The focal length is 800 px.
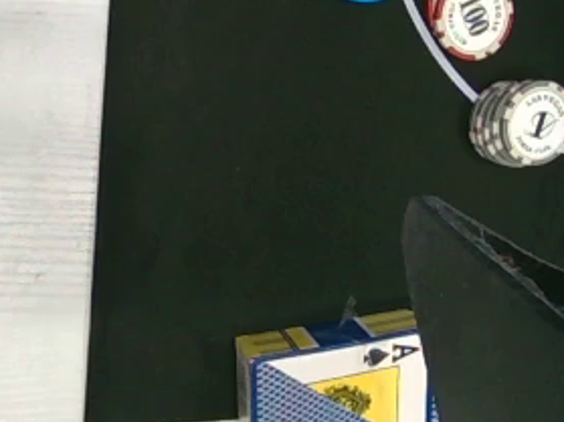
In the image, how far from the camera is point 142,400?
0.360 m

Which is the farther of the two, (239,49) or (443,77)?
(443,77)

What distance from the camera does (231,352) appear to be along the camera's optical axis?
1.211ft

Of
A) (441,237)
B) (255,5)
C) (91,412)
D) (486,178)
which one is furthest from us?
(486,178)

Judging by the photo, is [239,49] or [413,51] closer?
[239,49]

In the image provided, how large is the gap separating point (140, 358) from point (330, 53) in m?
0.157

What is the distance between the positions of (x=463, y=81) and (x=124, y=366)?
0.660ft

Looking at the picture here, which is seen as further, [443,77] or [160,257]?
[443,77]

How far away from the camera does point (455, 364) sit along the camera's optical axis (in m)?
0.123

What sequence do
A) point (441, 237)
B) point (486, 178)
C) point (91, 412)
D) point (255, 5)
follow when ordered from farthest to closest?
point (486, 178) → point (91, 412) → point (255, 5) → point (441, 237)

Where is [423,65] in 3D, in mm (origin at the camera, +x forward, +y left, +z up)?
(363, -64, 67)

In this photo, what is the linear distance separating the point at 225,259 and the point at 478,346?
247 millimetres

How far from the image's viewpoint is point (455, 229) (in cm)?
12.5

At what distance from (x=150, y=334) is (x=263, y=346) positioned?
5.0 centimetres

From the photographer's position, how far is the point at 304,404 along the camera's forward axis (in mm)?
365

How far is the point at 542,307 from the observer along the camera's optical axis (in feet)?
0.312

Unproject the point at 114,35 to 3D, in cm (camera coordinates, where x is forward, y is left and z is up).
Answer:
(31.0, 6.7, 7.0)

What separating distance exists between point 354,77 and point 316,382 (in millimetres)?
136

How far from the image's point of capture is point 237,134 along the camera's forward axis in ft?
1.116

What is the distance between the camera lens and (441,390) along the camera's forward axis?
0.131 metres

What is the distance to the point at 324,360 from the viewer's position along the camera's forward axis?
36.3 centimetres

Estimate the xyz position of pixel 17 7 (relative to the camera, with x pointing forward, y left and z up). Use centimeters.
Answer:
(29.3, 10.2, 7.8)

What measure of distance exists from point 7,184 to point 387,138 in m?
0.169
